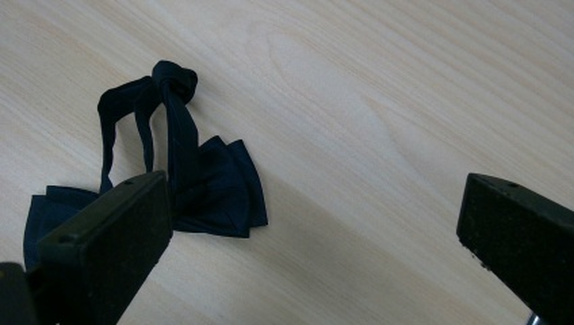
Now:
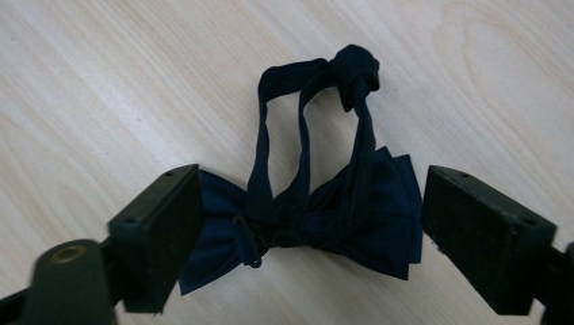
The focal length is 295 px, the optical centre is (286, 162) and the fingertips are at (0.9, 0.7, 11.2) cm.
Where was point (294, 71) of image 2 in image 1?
[130, 89]
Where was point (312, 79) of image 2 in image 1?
[141, 93]
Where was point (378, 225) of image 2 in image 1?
[219, 199]
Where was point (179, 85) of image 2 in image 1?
[35, 120]
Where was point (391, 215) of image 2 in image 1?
[229, 189]
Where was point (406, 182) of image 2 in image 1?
[239, 160]
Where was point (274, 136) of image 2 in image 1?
[128, 147]
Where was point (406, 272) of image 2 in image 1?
[248, 232]
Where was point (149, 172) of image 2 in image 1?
[14, 201]
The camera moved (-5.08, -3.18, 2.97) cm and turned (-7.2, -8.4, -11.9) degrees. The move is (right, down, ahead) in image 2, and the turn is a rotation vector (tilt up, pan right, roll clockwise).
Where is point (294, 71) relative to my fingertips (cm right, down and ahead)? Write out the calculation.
Match in image 1: (130, 89)
Lens distortion: small
Without the rotation = (130, 89) rotated by (7.2, 8.4, 11.9) degrees = (197, 28)
Parallax in x = 197 - 294 = -97 px
Pixels from centre = 197 - 286 = -89 px
Depth = (focal length * move right - pixels from centre * move ahead) / parallax = (295 * (-5.08) - (-89) * 2.97) / (-97) = (-1498.6 - (-264.33)) / (-97) = -1234.27 / (-97) = 12.7 cm
Right of the camera = (x - centre x) * depth / focal length = (294 - 286) * 12.7 / 295 = 0.3 cm
Down from the camera = (y - centre y) * depth / focal length = (71 - 162) * 12.7 / 295 = -3.9 cm
From the fingertips = (right, down, depth) - fingertips = (0.3, -3.9, 12.7) - (0.9, 0.7, 11.2) = (-0.6, -4.6, 1.5) cm
Between the fingers? no
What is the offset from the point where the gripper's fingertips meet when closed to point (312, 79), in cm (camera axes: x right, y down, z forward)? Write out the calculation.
Match in image 1: (141, 93)
Lens distortion: small
Without the rotation = (141, 93) rotated by (7.2, 8.4, 11.9) degrees = (207, 34)
Parallax in x = 207 - 312 = -105 px
Pixels from centre = 207 - 286 = -79 px
Depth = (focal length * move right - pixels from centre * move ahead) / parallax = (295 * (-5.08) - (-79) * 2.97) / (-105) = (-1498.6 - (-234.63)) / (-105) = -1263.97 / (-105) = 12.0 cm
Right of the camera = (x - centre x) * depth / focal length = (312 - 286) * 12.0 / 295 = 1.1 cm
Down from the camera = (y - centre y) * depth / focal length = (79 - 162) * 12.0 / 295 = -3.4 cm
From the fingertips = (right, down, depth) - fingertips = (1.1, -3.4, 12.0) - (0.9, 0.7, 11.2) = (0.2, -4.1, 0.8) cm
Between the fingers? no
